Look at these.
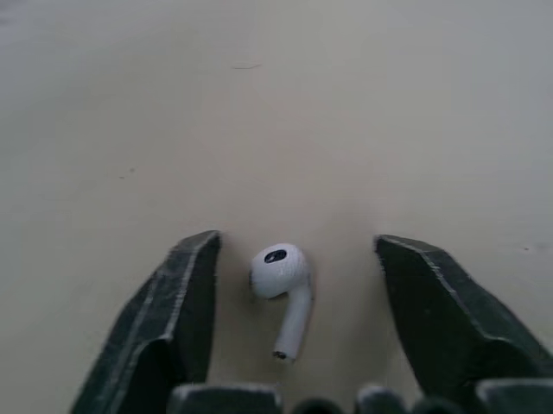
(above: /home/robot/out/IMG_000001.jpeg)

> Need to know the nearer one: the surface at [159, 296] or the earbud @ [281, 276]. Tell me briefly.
Looks like the surface at [159, 296].
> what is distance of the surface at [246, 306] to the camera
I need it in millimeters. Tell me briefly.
Approximately 97 millimeters.
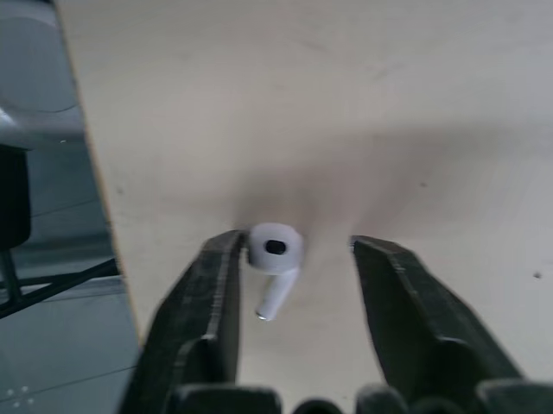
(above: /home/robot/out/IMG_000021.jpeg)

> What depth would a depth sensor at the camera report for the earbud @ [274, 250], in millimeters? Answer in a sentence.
That's 99 millimeters.
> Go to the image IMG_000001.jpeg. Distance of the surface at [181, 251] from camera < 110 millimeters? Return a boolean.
true
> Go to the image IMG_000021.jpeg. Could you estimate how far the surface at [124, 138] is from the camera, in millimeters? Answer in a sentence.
It's roughly 91 millimeters from the lens.
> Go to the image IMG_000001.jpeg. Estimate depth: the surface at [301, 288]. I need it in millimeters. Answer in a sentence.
That's 97 millimeters.
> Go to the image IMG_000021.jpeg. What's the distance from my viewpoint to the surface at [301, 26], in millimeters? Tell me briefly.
Depth: 87 millimeters.
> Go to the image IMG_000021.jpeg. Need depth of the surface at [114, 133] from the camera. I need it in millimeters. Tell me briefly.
91 millimeters from the camera.
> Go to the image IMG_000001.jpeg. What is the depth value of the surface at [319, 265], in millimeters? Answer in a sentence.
The camera is 98 millimeters from the surface at [319, 265].
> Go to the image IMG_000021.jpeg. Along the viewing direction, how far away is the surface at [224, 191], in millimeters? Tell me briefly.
Somewhere near 97 millimeters.
